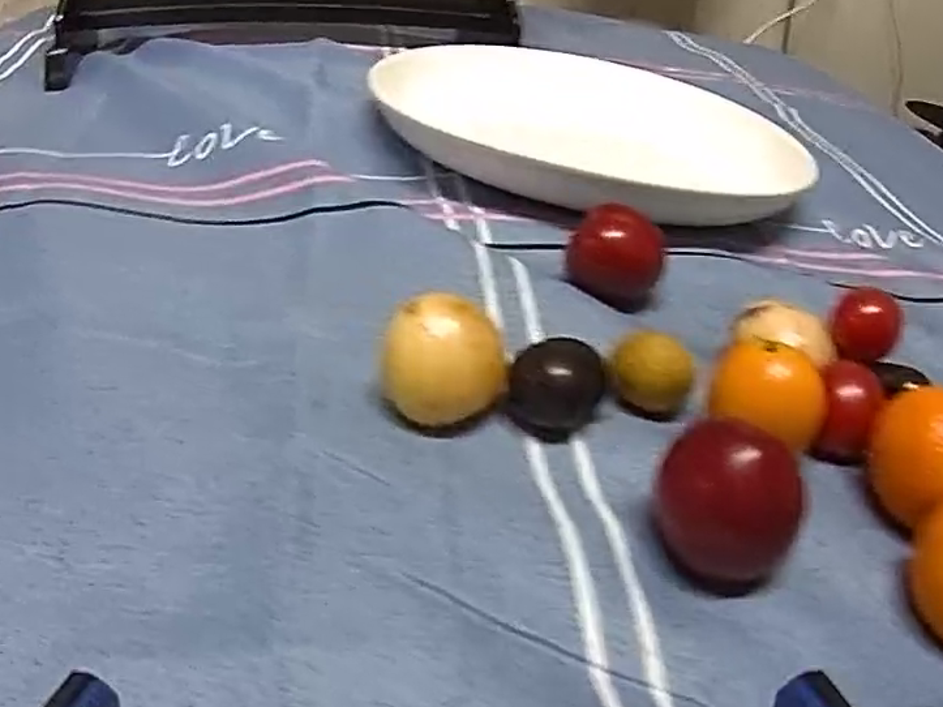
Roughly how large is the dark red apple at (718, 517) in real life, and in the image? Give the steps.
True span: about 3.9 cm
Opposite edges: (691, 572), (762, 430)
Span in the image = sqrt((762 - 691)^2 + (572 - 430)^2) = 159 px
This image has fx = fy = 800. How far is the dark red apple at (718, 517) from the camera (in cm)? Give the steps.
Depth = focal length * true span / span in the image = 800 * 3.9 / 159 = 19.6 cm
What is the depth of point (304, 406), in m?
0.23
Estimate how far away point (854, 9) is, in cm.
117.1
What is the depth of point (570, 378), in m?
0.23
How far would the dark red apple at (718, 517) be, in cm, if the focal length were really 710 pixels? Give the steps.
Depth = focal length * true span / span in the image = 710 * 3.9 / 159 = 17.4 cm
